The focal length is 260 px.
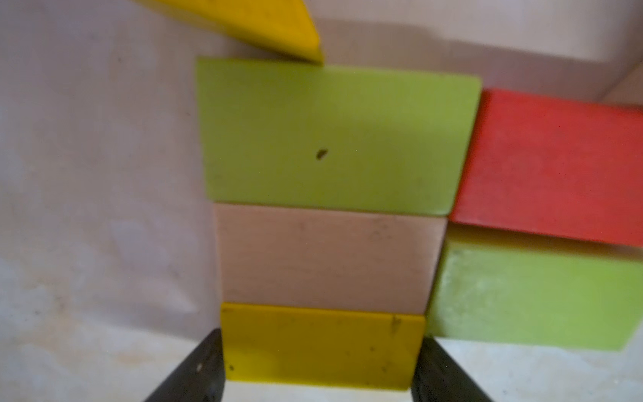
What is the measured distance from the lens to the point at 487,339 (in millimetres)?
78

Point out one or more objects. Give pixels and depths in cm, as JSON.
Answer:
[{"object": "yellow brick", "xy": [322, 352], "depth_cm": 7.9}, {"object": "wood brick", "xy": [326, 257], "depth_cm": 6.8}, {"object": "lime end brick", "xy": [334, 139], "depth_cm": 5.7}]

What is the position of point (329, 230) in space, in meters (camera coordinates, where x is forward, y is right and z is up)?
(0.065, 0.002, -0.007)

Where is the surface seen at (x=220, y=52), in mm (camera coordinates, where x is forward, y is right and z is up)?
(64, -26, 35)

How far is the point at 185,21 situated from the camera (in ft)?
0.203

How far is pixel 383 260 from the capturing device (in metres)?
0.069

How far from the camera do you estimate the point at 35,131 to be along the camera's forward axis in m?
0.071

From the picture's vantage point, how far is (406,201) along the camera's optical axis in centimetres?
6.2

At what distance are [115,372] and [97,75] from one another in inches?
4.21

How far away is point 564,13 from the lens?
0.061 m

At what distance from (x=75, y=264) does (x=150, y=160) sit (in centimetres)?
4.8

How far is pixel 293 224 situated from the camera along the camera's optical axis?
65mm

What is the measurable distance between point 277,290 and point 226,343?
24 millimetres

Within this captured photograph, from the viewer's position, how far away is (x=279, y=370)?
81 mm

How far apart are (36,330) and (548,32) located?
18.7cm
